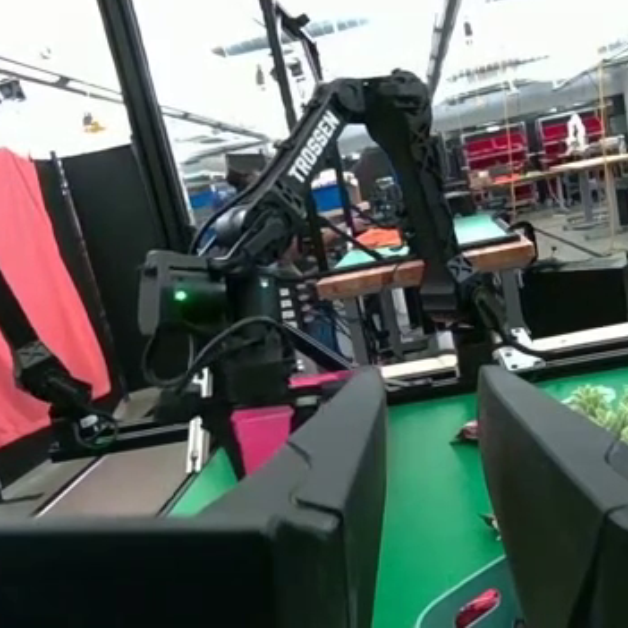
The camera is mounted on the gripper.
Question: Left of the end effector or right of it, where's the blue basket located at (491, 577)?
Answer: Right, no doubt.

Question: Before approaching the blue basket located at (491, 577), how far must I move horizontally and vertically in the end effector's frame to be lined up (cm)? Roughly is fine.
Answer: Shift 6 cm right and 21 cm down.

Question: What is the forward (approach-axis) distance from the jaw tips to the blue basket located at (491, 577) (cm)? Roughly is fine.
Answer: Around 16 cm forward.

